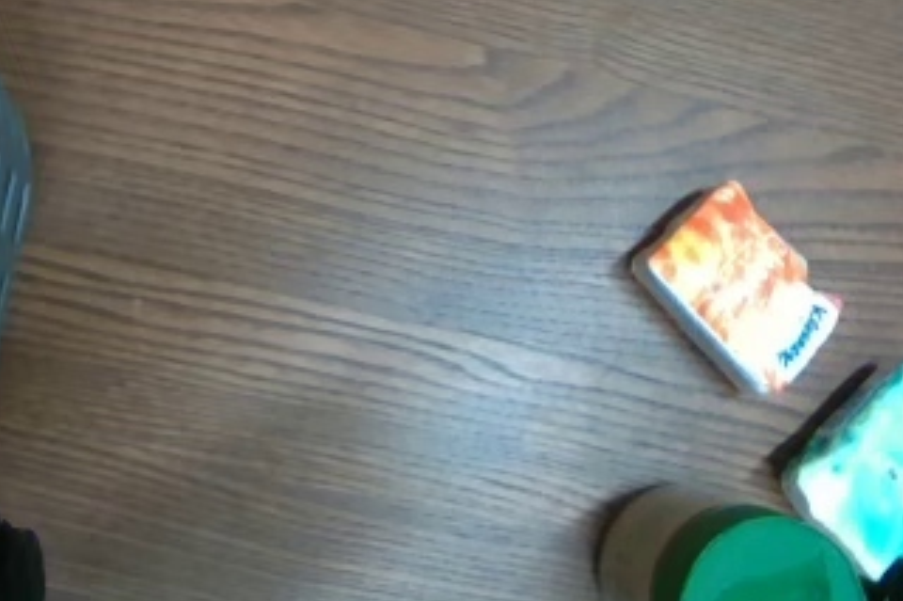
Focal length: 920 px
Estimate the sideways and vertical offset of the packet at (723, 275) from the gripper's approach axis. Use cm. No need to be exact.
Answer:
right by 11 cm, down by 10 cm
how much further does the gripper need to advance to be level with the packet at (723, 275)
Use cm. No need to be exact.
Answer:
25 cm
